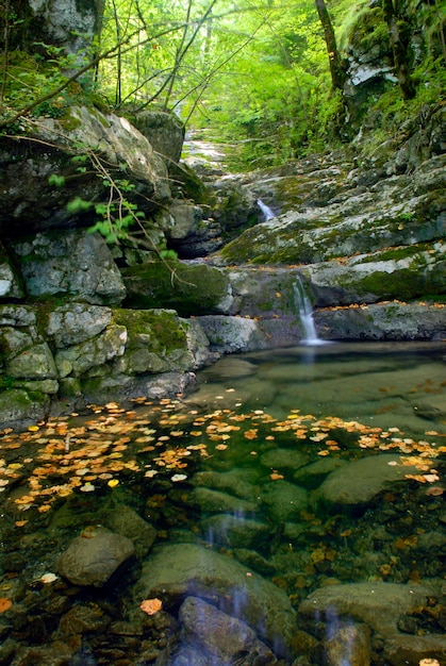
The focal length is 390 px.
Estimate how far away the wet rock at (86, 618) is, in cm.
225.8
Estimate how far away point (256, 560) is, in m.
2.785
